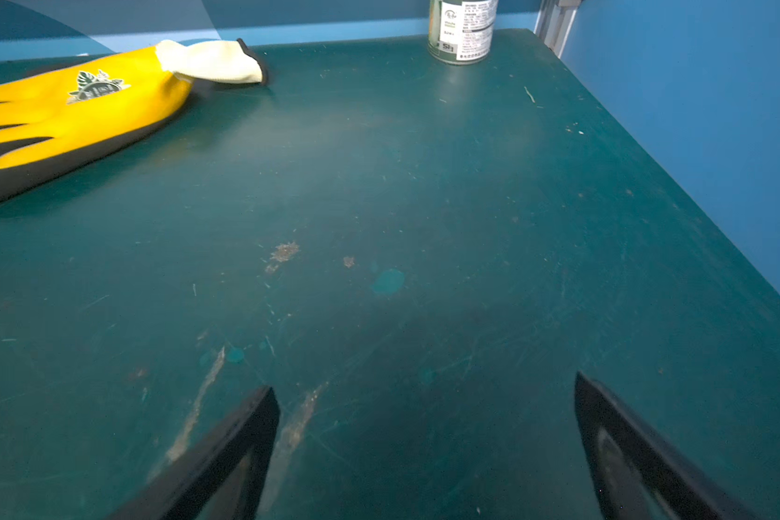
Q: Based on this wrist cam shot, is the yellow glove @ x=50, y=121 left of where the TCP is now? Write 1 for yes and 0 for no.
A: 1
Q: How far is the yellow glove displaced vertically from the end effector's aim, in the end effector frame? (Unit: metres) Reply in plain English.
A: That's 0.051 m up, gripper frame.
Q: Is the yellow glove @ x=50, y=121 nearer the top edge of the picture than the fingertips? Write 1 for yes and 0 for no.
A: 1.
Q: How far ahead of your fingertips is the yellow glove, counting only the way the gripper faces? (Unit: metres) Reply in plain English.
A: I'd say 0.174 m.
